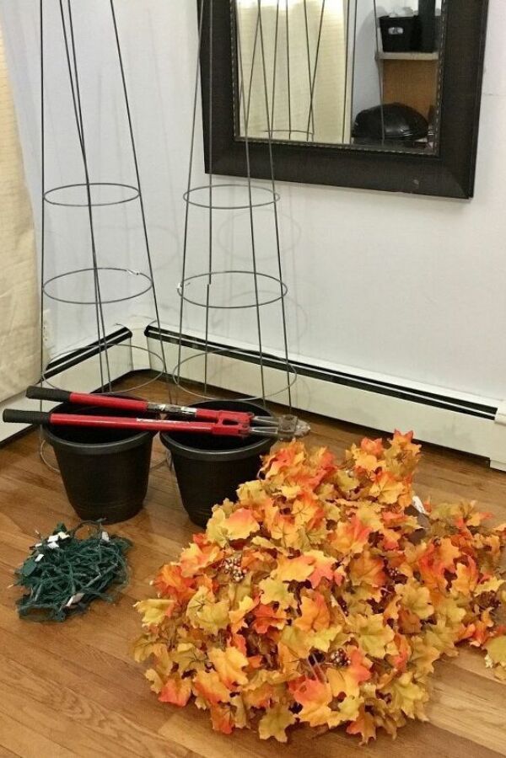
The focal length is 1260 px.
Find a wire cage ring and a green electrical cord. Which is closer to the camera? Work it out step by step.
Wire cage ring: at (228, 354), depth ≈ 375.2 cm
Green electrical cord: at (71, 572), depth ≈ 293.8 cm
Comparison: 293.8 < 375.2
Closer to the camera: green electrical cord
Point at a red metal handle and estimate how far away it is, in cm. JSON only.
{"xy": [150, 424], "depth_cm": 306.7}
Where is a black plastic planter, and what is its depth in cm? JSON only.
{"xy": [214, 462], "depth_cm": 301.4}
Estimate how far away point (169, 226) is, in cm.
379.0
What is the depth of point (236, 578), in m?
2.718
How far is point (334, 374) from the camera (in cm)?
356.4
